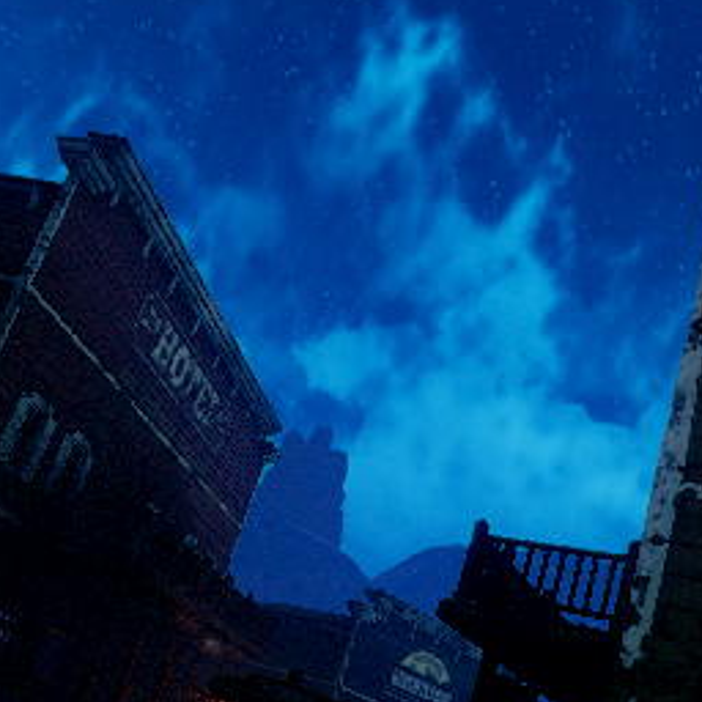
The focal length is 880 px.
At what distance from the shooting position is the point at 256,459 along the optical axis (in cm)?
3076

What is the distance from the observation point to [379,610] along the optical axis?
3260cm

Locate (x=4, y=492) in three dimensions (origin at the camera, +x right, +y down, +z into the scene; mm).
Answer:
(-7057, 2882, 16998)

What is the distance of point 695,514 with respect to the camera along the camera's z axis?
590 cm

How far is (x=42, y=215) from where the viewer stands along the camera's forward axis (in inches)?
685

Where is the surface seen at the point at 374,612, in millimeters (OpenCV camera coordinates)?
(766, 9877, 31933)

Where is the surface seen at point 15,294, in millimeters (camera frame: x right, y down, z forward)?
(-6465, -1009, 16548)

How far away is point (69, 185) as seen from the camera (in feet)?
57.9

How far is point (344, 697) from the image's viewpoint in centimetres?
3082

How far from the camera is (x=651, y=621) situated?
18.4ft

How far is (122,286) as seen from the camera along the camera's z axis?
793 inches

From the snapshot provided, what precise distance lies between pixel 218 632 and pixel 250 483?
9050 mm

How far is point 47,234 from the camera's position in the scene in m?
17.1

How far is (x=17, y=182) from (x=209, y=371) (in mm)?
9239
